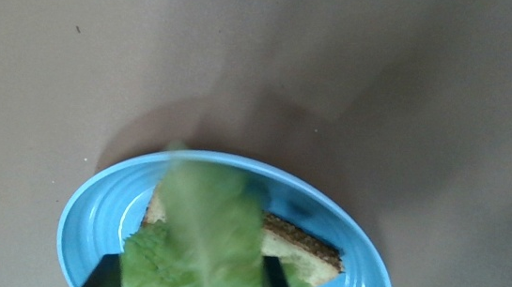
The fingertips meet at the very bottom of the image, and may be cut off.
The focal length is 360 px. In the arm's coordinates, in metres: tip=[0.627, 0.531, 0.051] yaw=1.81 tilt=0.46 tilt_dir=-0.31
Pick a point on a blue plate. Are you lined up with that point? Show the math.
Blue plate: at (93, 225)
Going straight down, the gripper lands at: (208, 233)
Offset right in the image ≈ -0.077 m
Offset up in the image ≈ -0.021 m (as if seen from straight overhead; perspective puts the point's pixel above the landing spot)
Image right, in the arm's axes = (cos(yaw), sin(yaw)) = (cos(1.81), sin(1.81)) = (-0.237, 0.972)
Image up, in the arm's axes = (-sin(yaw), cos(yaw)) = (-0.972, -0.237)
Move = offset right × image right + offset up × image up = -0.077 × (-0.237, 0.972) + (-0.021) × (-0.972, -0.237) = (0.039, -0.070) m
New position = tip + move = (0.627, 0.531) + (0.039, -0.070) = (0.666, 0.461) m
Length of the move = √(0.039² + (-0.070)²) = 0.080 m
Lined up (within 0.02 m)? 0.080 ≥ 0.02, so no
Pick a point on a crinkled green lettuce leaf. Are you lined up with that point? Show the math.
Crinkled green lettuce leaf: at (206, 271)
Going straight down, the gripper lands at: (208, 233)
Offset right in the image ≈ -0.001 m
Offset up in the image ≈ -0.025 m
Image right, in the arm's axes = (cos(yaw), sin(yaw)) = (cos(1.81), sin(1.81)) = (-0.237, 0.972)
Image up, in the arm's axes = (-sin(yaw), cos(yaw)) = (-0.972, -0.237)
Move = offset right × image right + offset up × image up = -0.001 × (-0.237, 0.972) + (-0.025) × (-0.972, -0.237) = (0.025, 0.005) m
New position = tip + move = (0.627, 0.531) + (0.025, 0.005) = (0.652, 0.536) m
Length of the move = √(0.025² + 0.005²) = 0.025 m
Lined up (within 0.02 m)? 0.025 ≥ 0.02, so no
